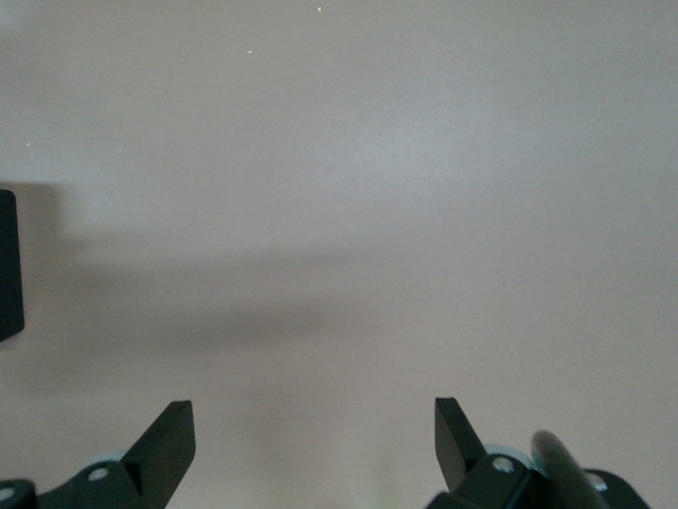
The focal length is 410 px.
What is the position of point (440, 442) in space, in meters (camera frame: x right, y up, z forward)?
(0.034, -0.064, 0.141)

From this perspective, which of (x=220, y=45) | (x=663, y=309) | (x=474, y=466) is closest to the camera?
(x=474, y=466)

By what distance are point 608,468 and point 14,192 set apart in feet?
3.398

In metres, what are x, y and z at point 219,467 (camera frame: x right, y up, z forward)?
(-0.204, -0.352, 0.680)

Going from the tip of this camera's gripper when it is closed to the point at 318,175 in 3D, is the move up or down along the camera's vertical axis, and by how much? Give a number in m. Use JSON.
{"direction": "up", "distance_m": 0.179}

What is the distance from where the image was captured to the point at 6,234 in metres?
0.603

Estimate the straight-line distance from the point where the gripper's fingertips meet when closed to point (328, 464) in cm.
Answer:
58.5

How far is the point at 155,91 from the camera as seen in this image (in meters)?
0.594

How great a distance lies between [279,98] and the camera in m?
0.591

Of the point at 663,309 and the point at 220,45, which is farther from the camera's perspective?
the point at 663,309

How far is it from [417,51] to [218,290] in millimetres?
458

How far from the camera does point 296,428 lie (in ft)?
2.187

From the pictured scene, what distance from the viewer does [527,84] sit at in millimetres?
579

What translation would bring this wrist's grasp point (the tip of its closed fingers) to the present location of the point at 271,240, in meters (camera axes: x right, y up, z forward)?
(-0.095, 0.084, 0.458)

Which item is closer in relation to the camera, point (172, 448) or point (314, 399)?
point (172, 448)

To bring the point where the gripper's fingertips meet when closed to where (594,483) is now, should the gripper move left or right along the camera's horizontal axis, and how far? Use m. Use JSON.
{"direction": "right", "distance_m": 0.070}

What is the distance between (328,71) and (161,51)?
24.3 cm

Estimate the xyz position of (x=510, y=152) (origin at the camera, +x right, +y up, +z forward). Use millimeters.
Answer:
(245, 151, 593)

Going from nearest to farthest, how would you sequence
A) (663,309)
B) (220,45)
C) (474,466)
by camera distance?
(474,466)
(220,45)
(663,309)

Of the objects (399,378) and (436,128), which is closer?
(436,128)

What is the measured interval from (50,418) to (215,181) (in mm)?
487

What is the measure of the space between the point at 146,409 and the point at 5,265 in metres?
0.305

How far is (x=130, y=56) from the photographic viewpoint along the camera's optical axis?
588 millimetres

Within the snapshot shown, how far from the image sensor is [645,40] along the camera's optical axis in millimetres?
566

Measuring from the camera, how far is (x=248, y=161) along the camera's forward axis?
23.85 inches

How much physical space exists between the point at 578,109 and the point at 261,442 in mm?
706

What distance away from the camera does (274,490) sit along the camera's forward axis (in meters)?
0.684
